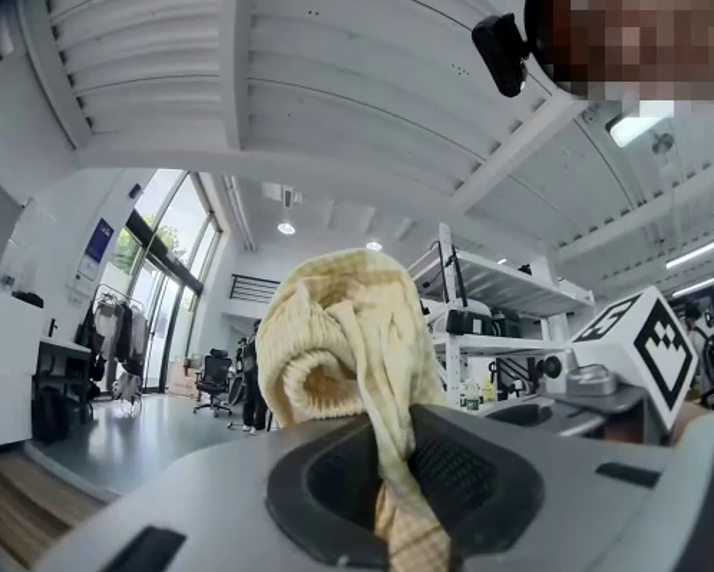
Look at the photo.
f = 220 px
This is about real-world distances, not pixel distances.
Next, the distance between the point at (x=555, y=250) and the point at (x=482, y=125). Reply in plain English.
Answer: Best guess: 2.36 m.
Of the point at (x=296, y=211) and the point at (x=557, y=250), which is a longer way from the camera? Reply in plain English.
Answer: That's the point at (x=296, y=211).
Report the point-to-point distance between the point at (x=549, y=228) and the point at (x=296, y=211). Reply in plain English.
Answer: Roughly 6.69 m in a straight line.
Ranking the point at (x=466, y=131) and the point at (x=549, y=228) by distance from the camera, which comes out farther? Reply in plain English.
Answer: It would be the point at (x=549, y=228).
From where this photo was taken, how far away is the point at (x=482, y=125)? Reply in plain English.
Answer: I'd say 1.21 m.
